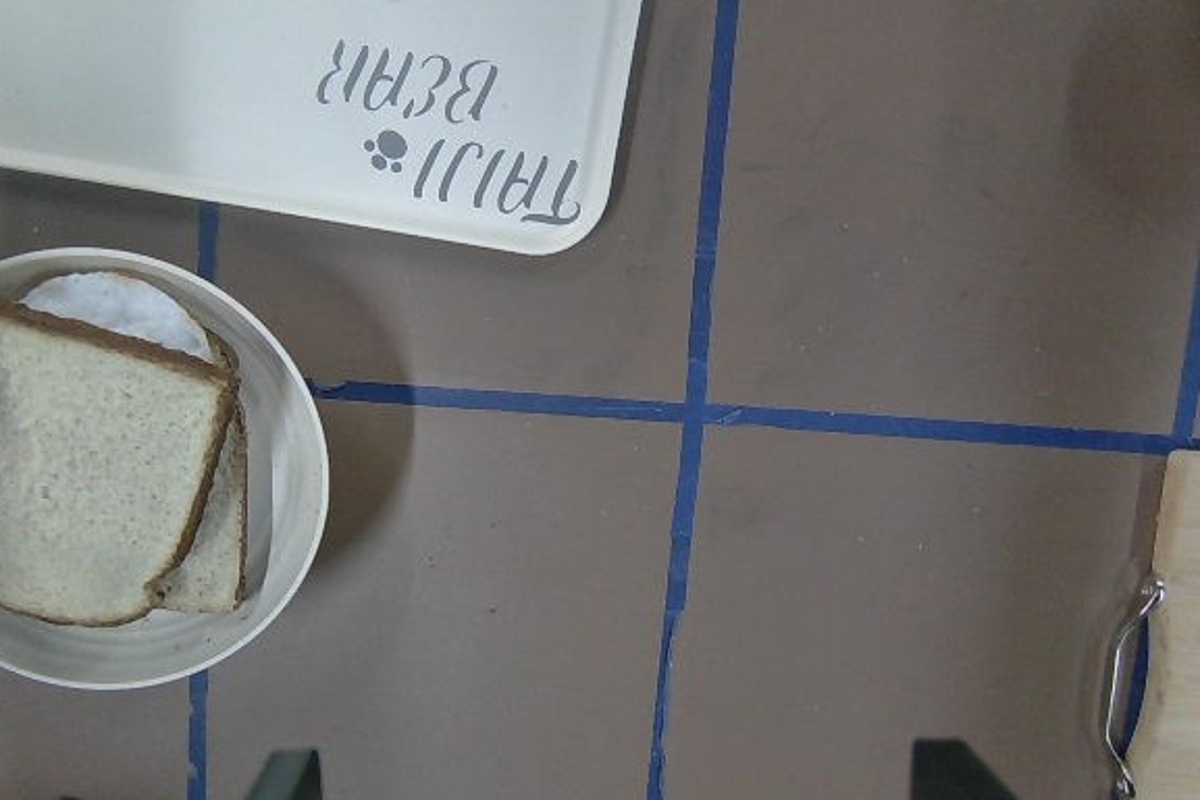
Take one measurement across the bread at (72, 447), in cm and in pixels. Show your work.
Actual size ~ 13.5 cm
Edges: (23, 611), (108, 330)
Size in pixels = sqrt((108 - 23)**2 + (611 - 330)**2) = 294 px
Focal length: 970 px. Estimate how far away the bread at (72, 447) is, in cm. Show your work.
Depth = focal length * actual size / size in pixels = 970 * 13.5 / 294 = 44.5 cm
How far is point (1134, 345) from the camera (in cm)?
46.4
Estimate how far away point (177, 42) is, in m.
0.462
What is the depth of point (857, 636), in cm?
49.1
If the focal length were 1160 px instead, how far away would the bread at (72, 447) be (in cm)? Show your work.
Depth = focal length * actual size / size in pixels = 1160 * 13.5 / 294 = 53.3 cm
